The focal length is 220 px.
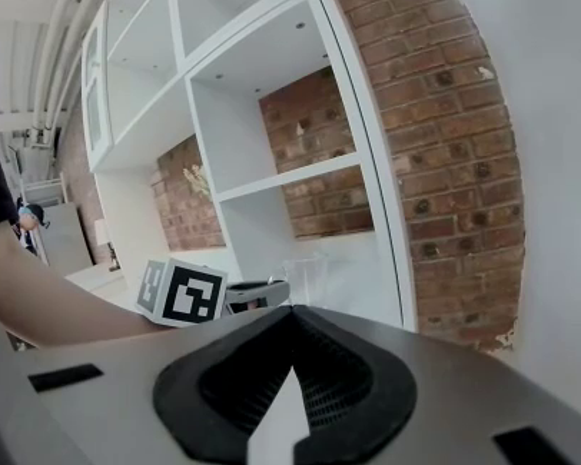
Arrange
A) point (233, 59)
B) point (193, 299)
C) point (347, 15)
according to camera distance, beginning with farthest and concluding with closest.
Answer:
1. point (347, 15)
2. point (233, 59)
3. point (193, 299)

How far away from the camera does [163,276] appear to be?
0.633 ft

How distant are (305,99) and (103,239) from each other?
174.8 cm

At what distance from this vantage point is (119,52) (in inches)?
17.80

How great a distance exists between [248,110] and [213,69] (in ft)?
0.522

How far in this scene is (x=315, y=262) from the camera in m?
0.348

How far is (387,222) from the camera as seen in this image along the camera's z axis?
0.260m

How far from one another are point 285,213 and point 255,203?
123 millimetres

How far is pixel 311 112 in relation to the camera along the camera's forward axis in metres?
0.541

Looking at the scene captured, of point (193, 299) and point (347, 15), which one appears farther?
point (347, 15)

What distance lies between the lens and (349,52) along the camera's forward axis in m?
0.204

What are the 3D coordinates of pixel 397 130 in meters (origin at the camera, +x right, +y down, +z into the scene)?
(0.267, -0.246, 0.464)

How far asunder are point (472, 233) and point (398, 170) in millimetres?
257

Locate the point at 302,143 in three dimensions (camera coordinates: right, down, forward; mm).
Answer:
(35, -255, 586)

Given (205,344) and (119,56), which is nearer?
(205,344)

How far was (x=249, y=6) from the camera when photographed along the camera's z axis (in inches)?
16.88

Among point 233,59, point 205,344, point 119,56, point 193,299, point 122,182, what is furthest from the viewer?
point 122,182

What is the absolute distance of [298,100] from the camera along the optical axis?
1.790 feet

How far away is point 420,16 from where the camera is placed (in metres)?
0.324

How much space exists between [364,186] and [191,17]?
1.960 feet

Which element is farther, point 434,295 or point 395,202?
point 434,295

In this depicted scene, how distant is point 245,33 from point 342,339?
1.308 feet

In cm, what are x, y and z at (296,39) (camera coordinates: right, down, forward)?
(1.0, -33.2, 28.5)
